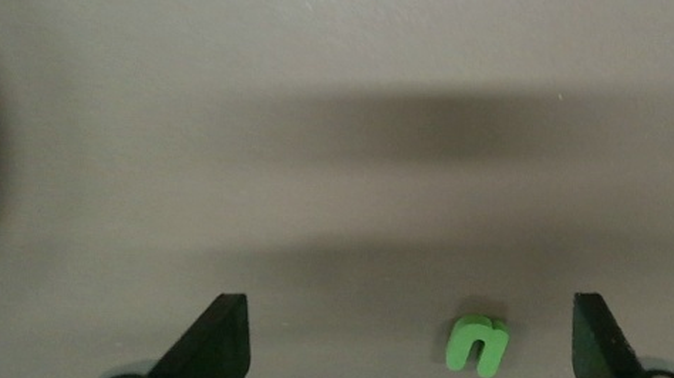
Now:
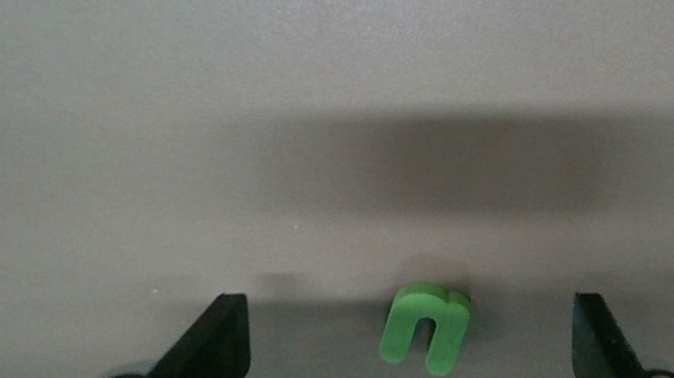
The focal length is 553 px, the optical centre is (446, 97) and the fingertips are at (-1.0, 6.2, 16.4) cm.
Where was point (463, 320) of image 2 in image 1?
[504, 340]
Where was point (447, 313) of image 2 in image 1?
[492, 336]
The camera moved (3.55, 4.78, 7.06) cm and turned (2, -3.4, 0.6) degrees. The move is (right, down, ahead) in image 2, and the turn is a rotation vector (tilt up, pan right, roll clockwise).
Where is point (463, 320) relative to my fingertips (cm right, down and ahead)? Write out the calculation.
In image 1: (504, 340)
Lens distortion: small
Corrected for the turn = (504, 340) rotated by (-2, 3.4, -0.6) degrees = (541, 365)
Disparity in x = 541 - 463 = 78 px
Pixels from centre = 541 - 446 = 95 px
Depth = (focal length * move right - pixels from centre * move ahead) / disparity = (553 * 3.55 - 95 * 7.06) / 78 = (1963.15 - 670.7) / 78 = 1292.45 / 78 = 16.6 cm
Right of the camera = (x - centre x) * depth / focal length = (463 - 446) * 16.6 / 553 = 0.5 cm
Down from the camera = (y - centre y) * depth / focal length = (320 - 97) * 16.6 / 553 = 6.7 cm
From the fingertips = (right, down, depth) - fingertips = (0.5, 6.7, 16.6) - (-1.0, 6.2, 16.4) = (1.5, 0.5, 0.2) cm
Would the fingertips close on that exact spot? yes
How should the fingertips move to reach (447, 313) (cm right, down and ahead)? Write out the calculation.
In image 1: (492, 336)
Lens distortion: small
Corrected for the turn = (492, 336) rotated by (-2, 3.4, -0.6) degrees = (529, 360)
Disparity in x = 529 - 447 = 82 px
Pixels from centre = 529 - 446 = 83 px
Depth = (focal length * move right - pixels from centre * move ahead) / disparity = (553 * 3.55 - 83 * 7.06) / 82 = (1963.15 - 585.98) / 82 = 1377.17 / 82 = 16.8 cm
Right of the camera = (x - centre x) * depth / focal length = (447 - 446) * 16.8 / 553 = 0.0 cm
Down from the camera = (y - centre y) * depth / focal length = (313 - 97) * 16.8 / 553 = 6.6 cm
From the fingertips = (right, down, depth) - fingertips = (0.0, 6.6, 16.8) - (-1.0, 6.2, 16.4) = (1.0, 0.4, 0.4) cm
Would the fingertips close on that exact spot? yes
